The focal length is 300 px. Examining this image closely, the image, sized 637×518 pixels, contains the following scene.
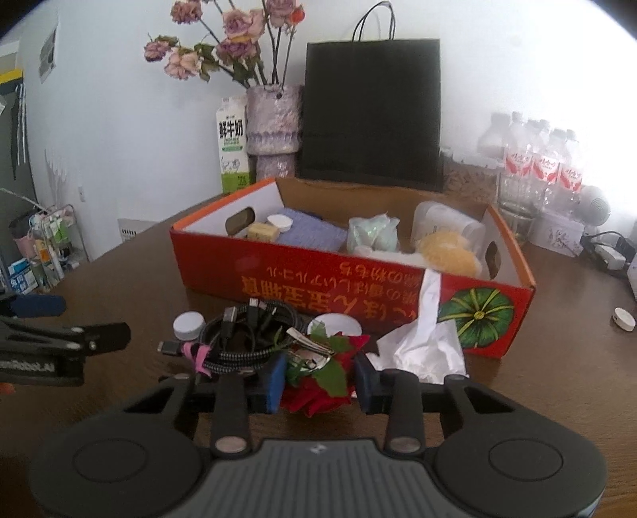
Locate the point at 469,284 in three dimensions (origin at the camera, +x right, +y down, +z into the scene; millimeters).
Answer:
(104, -2, 186)

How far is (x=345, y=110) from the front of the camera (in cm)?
46.3

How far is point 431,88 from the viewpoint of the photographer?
1.227ft

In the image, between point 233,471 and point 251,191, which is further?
point 251,191

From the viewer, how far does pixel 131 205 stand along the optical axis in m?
0.999

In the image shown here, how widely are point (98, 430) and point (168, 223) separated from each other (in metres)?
0.534

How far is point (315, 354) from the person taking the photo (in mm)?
141

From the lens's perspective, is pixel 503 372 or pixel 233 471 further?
pixel 503 372

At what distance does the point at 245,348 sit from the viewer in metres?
0.219

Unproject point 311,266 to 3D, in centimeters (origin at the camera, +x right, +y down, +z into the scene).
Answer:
(-0.6, -1.6, 22.6)

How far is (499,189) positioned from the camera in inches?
16.64

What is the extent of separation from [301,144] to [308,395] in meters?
0.545

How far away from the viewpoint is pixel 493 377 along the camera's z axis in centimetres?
19.5

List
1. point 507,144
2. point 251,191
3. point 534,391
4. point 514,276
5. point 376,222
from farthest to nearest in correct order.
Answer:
1. point 507,144
2. point 251,191
3. point 376,222
4. point 514,276
5. point 534,391

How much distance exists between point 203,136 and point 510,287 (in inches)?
32.88

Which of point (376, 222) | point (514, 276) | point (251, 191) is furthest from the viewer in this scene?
point (251, 191)

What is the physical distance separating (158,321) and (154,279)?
0.095m

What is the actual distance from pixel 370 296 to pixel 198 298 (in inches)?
7.07

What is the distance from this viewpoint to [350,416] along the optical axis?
177mm

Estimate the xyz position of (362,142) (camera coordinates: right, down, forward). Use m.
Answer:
(0.077, -0.258, 0.481)

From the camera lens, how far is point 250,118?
1.720ft

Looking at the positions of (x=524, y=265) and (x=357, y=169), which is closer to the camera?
(x=524, y=265)

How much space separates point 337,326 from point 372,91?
42.8 cm
